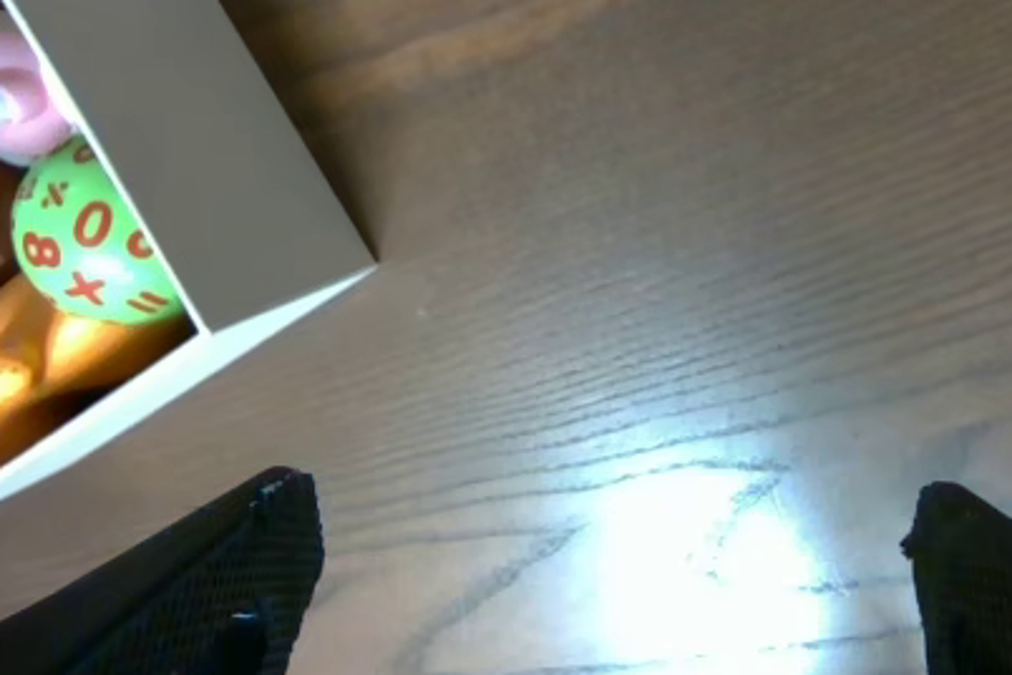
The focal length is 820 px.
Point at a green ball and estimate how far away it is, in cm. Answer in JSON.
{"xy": [94, 268], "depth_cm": 23.9}
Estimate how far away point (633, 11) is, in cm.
29.2
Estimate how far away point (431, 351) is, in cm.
32.7
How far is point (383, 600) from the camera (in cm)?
35.0
